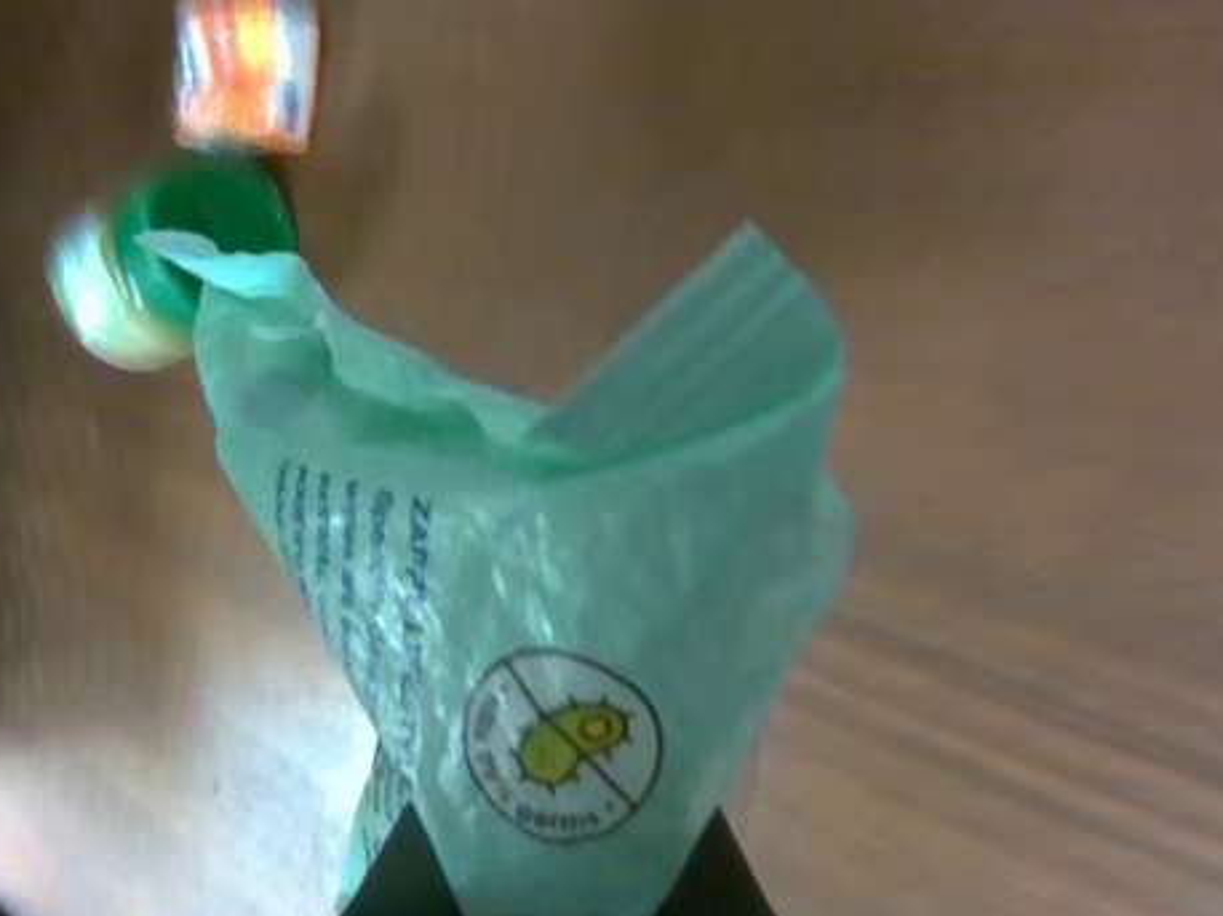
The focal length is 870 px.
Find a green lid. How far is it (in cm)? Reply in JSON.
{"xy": [214, 198], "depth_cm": 34.4}
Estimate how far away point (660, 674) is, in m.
0.07
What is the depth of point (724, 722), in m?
0.07
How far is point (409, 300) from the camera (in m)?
0.32
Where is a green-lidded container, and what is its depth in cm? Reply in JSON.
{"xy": [124, 292], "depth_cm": 33.2}
